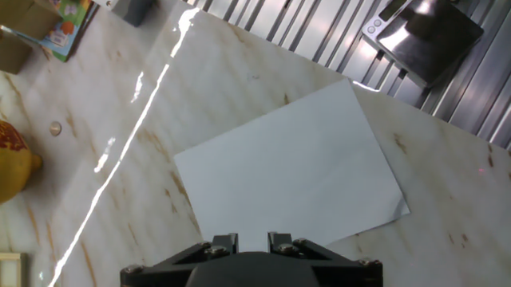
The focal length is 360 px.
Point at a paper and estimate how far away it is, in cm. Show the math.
Pixel: (291, 175)
Edge pixels: (200, 225), (379, 145)
Size in pixels = √((379 − 200)² + (225 − 145)²) = 196 px
Real size ≈ 29.6 cm
Depth = focal length × real size / size in pixels = 360 × 29.6 / 196 = 54.4 cm
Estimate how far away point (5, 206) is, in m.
0.65
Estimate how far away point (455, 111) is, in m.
0.50
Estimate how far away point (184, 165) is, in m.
0.58
